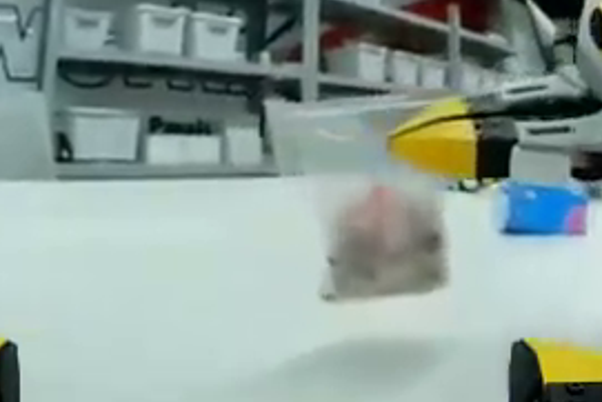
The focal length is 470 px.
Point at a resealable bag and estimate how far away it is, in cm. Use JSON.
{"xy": [369, 205], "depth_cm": 26.1}
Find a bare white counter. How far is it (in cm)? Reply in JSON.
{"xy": [209, 343], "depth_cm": 26.8}
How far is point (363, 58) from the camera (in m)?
3.398
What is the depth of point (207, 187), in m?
1.140
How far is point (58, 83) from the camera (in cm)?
284.6
